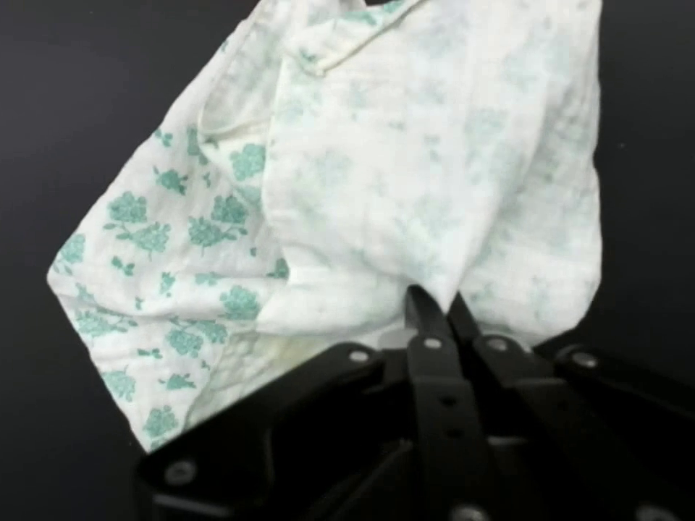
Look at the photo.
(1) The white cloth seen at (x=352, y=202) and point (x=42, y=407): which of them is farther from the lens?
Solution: Farther: point (x=42, y=407)
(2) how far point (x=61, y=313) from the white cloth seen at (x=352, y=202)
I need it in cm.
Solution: ~15.1cm
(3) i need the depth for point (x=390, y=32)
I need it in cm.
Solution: Close to 18.0cm.
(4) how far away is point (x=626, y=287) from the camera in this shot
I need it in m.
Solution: Somewhere near 0.222m.
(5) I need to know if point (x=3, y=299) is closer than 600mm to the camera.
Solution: Yes.
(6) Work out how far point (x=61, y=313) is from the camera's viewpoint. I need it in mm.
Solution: 236mm, roughly.
